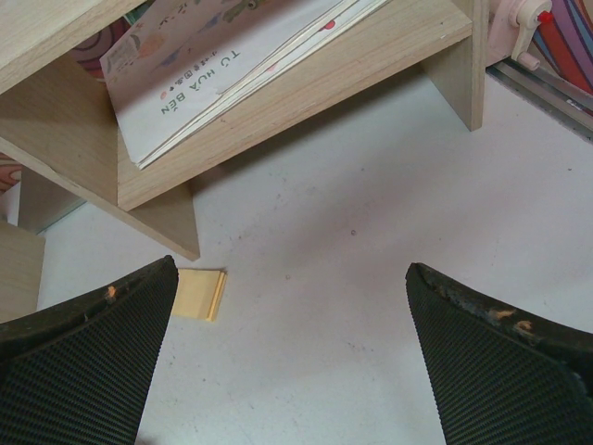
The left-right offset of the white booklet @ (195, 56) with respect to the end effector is 9.1 cm to the left.
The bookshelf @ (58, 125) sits 24.9 cm from the gripper's fingertips.
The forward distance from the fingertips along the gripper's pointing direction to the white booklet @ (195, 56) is 24.2 cm.
